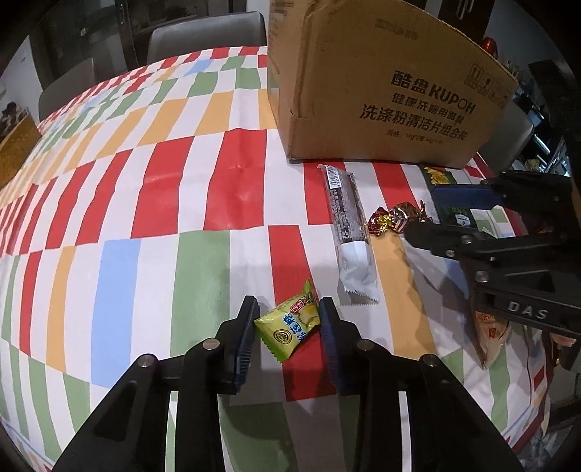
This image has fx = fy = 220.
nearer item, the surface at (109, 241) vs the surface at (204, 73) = surface at (109, 241)
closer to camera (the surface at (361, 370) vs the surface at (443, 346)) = surface at (361, 370)
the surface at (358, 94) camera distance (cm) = 12.1
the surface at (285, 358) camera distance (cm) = 10.8
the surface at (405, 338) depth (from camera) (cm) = 12.1
